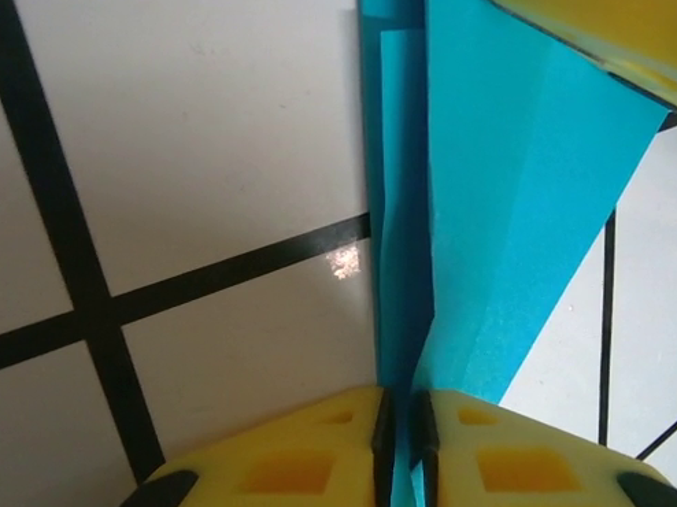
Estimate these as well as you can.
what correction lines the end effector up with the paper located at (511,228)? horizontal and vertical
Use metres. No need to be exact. right by 0.02m, then up by 0.03m
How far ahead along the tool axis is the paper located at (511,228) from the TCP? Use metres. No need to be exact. 0.02m
